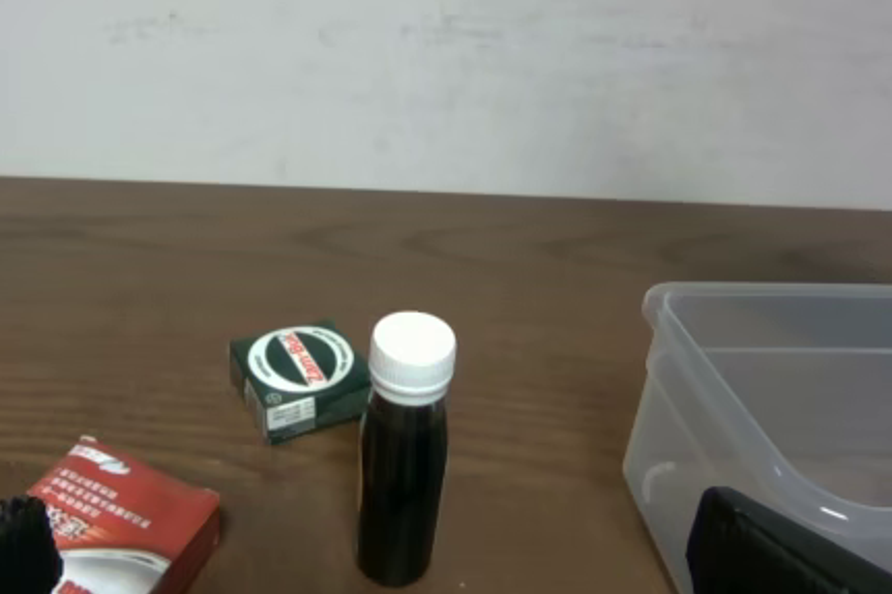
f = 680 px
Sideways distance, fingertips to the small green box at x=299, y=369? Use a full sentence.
Measured sideways from the fingers, the position of the small green box is 3.0 centimeters to the left.

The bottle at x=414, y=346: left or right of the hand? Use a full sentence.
Horizontally, the bottle is offset from the gripper to the right.

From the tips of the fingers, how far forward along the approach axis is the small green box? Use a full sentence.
Ignoring sideways offset, the small green box is ahead of the fingertips along the approach axis by 22.6 centimeters.

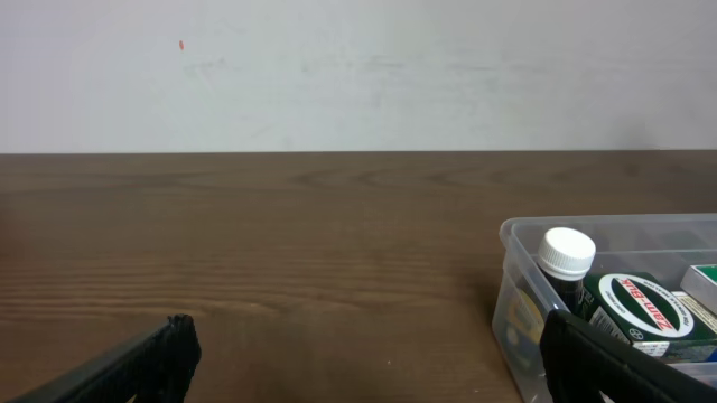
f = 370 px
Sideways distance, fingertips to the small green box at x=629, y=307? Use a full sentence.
Measured sideways from the fingers, the position of the small green box at x=629, y=307 is 18.3 centimeters to the right.

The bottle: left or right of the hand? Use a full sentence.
Horizontally, the bottle is offset from the gripper to the right.

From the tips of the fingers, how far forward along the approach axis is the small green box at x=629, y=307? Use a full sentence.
Ignoring sideways offset, the small green box at x=629, y=307 is ahead of the fingertips along the approach axis by 11.8 centimeters.

